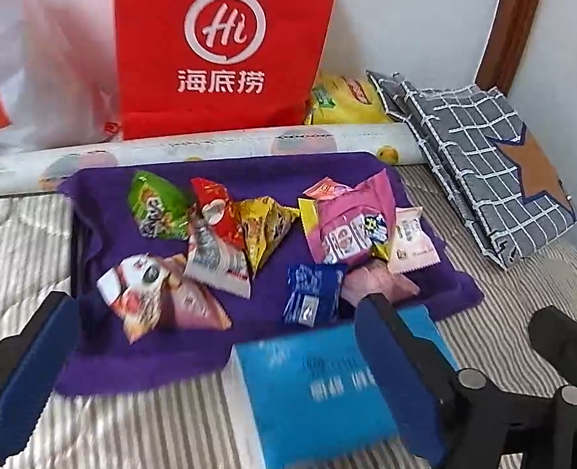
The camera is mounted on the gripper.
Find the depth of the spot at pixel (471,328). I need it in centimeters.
35.8

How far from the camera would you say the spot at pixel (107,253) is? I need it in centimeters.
32.1

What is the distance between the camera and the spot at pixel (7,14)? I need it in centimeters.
23.6

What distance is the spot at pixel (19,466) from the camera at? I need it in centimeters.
19.0

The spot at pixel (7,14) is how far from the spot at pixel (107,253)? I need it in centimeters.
23.4

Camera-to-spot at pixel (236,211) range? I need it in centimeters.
33.8

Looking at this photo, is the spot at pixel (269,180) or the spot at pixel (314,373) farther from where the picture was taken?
spot at pixel (269,180)

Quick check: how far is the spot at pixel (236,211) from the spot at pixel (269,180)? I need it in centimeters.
9.3

